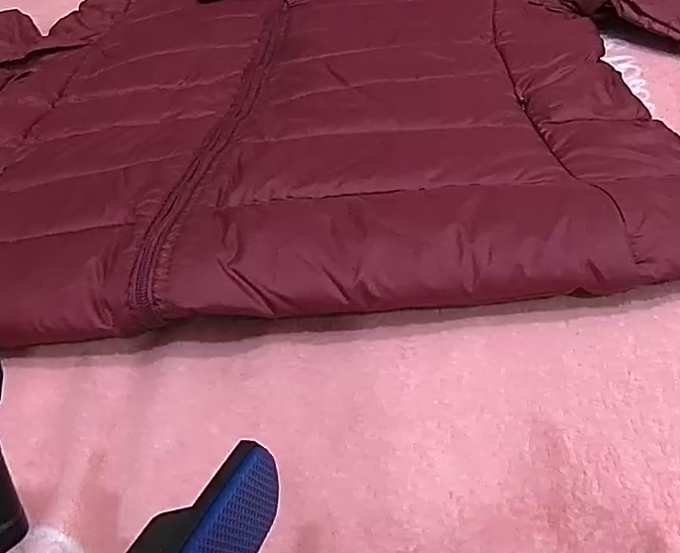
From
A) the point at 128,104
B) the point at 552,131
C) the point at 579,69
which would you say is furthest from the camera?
the point at 128,104

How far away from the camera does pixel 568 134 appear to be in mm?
291

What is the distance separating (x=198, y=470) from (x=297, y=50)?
32.5 cm

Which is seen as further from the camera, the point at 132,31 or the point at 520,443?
the point at 132,31

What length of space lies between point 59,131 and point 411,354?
31.2cm

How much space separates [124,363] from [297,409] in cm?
8.1

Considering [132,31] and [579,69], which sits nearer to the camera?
[579,69]

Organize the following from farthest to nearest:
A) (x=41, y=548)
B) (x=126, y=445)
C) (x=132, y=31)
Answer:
1. (x=132, y=31)
2. (x=126, y=445)
3. (x=41, y=548)

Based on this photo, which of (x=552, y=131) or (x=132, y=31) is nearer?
(x=552, y=131)

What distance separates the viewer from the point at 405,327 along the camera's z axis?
0.760ft

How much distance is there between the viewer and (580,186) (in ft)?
0.80

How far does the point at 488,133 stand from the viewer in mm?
299

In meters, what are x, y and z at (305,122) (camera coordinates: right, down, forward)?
(-0.021, -0.083, 0.329)

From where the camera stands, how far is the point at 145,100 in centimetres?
40.8

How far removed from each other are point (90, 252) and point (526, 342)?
18.6 centimetres

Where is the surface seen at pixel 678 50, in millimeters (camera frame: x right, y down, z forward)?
(253, -180, 402)

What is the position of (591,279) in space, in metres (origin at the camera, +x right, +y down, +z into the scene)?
(0.092, 0.001, 0.213)

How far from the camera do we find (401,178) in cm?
26.5

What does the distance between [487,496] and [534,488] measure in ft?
0.05

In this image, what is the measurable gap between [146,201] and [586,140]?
0.21 meters

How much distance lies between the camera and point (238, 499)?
0.10m

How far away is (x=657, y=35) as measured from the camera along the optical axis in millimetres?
424

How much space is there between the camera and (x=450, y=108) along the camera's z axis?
12.72 inches
